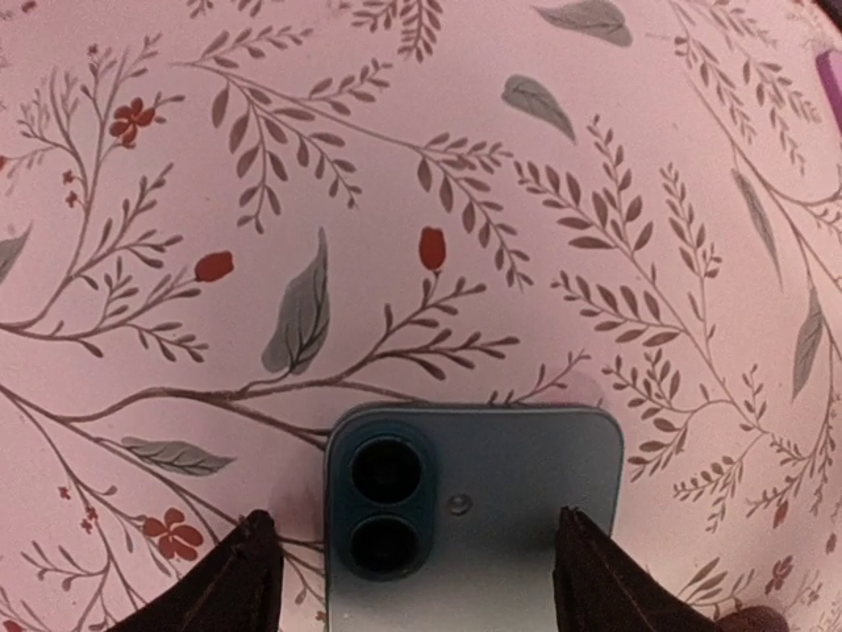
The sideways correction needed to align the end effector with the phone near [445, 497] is 6 millimeters to the right.
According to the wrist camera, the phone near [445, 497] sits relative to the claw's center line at 4 millimeters up.
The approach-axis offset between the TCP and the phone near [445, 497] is 9 millimeters.
